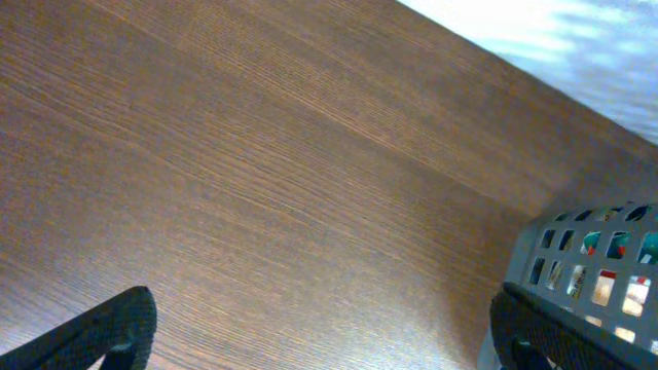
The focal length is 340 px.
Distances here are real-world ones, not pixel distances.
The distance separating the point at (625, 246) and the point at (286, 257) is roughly 27.6 cm.
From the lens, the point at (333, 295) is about 32.8 cm away.
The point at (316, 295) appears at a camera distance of 32.5 cm.
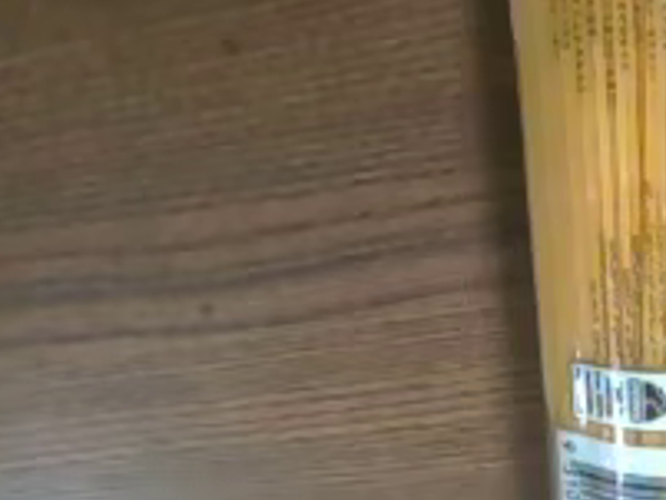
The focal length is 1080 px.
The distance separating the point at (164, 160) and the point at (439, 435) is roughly 8.5 cm.
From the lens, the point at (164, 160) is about 24.1 cm away.
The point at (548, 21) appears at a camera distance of 18.0 cm.
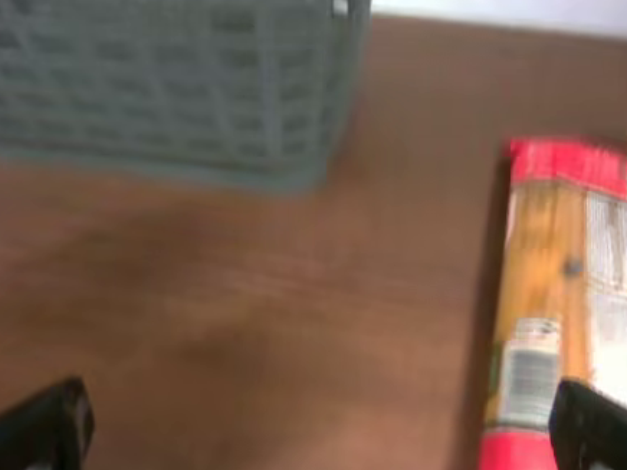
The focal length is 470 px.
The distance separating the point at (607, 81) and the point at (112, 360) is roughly 51.7 cm.
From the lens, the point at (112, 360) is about 27.6 cm away.
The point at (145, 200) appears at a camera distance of 35.9 cm.
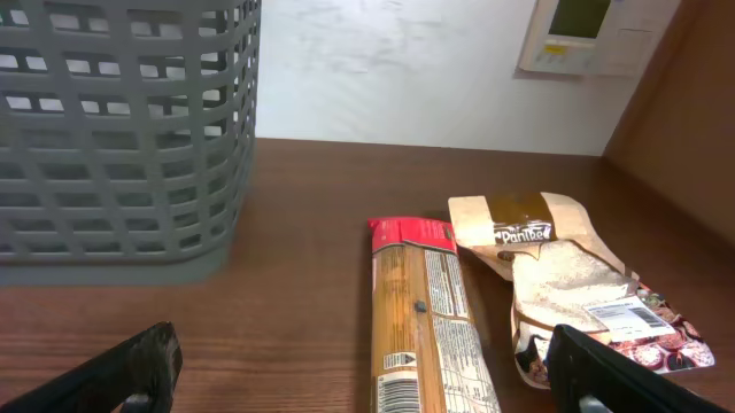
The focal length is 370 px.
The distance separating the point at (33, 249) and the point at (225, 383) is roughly 17.7 cm.
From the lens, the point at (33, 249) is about 27.6 cm away.
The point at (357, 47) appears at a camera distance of 54.7 cm.
